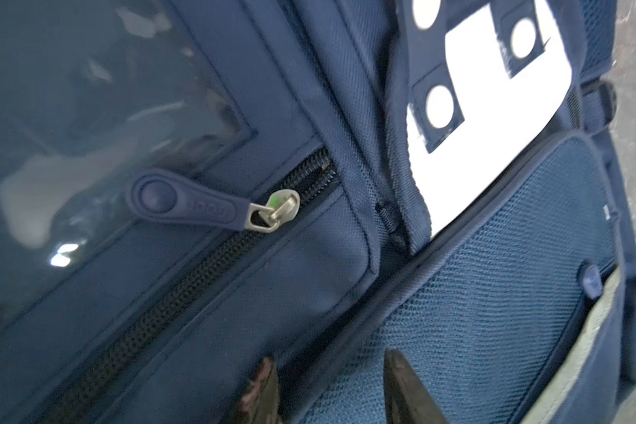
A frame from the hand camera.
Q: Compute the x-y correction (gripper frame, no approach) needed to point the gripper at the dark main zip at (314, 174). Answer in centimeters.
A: left: 0.5, up: 5.5
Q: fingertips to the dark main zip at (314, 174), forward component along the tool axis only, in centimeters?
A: 3.8
